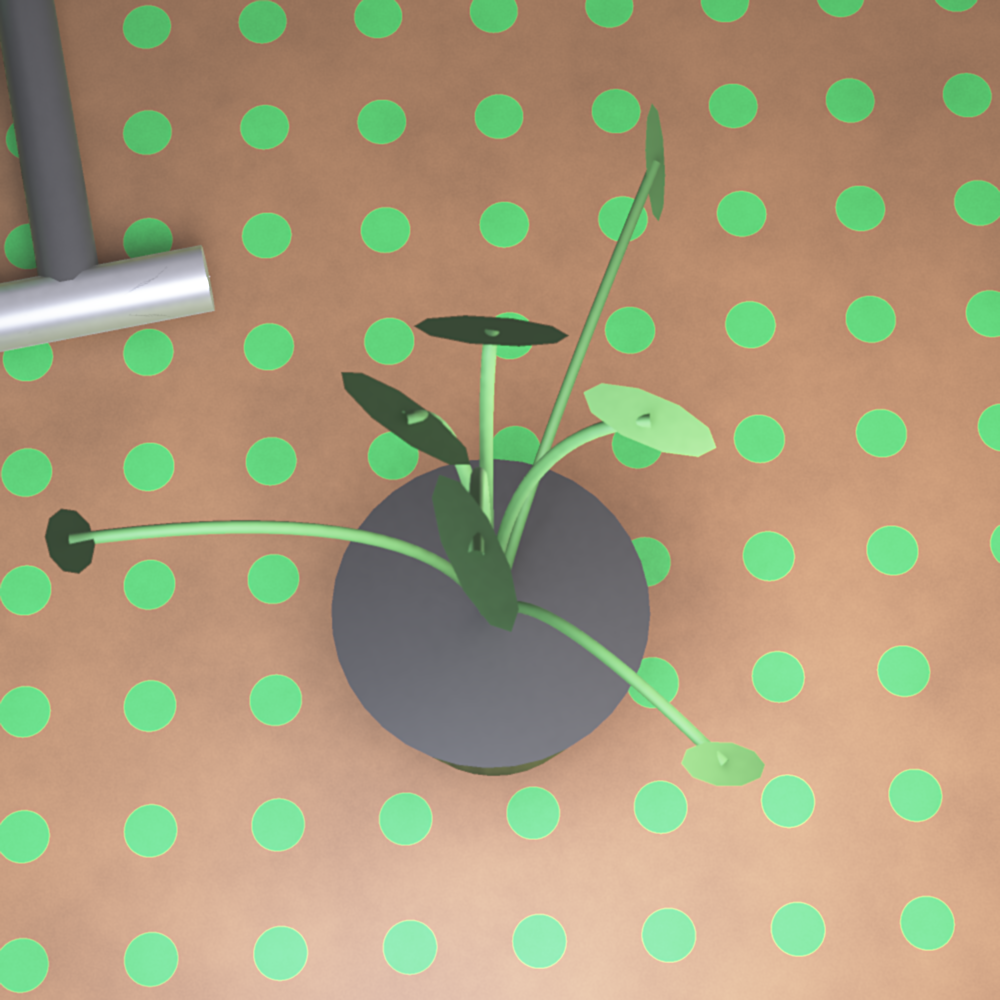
Measured from the camera, the spot at pixel (483, 19) is 1.088 meters away.
The spot at pixel (831, 15) and the spot at pixel (483, 19) sit about 0.147 meters from each other.
Of the spot at pixel (487, 710) and the spot at pixel (831, 15), the camera is closer to the spot at pixel (487, 710).
distance from the spot at pixel (661, 180) to the spot at pixel (487, 710) is roughly 0.196 meters
